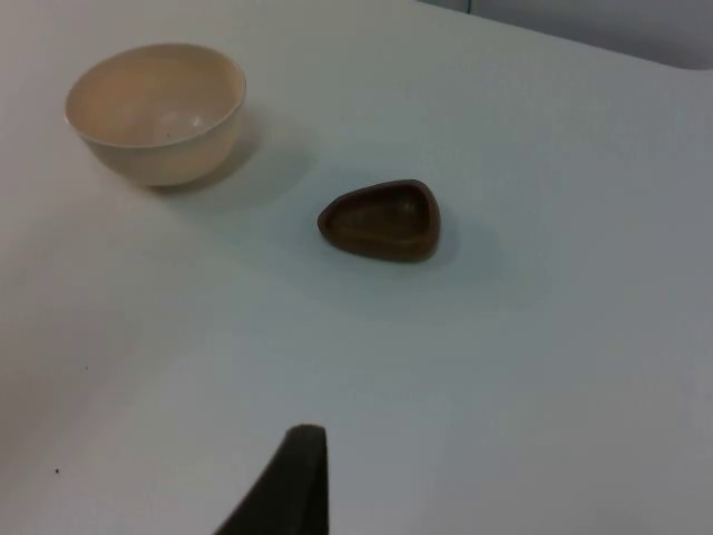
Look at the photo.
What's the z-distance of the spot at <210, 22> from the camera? I'd say 76.5 centimetres.
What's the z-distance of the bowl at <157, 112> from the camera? I'd say 62.8 centimetres.
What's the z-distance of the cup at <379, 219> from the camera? I'd say 53.5 centimetres.
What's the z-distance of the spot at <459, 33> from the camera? I'd say 73.6 centimetres.
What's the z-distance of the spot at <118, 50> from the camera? I'd say 73.3 centimetres.
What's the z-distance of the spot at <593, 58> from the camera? I'd say 69.6 centimetres.
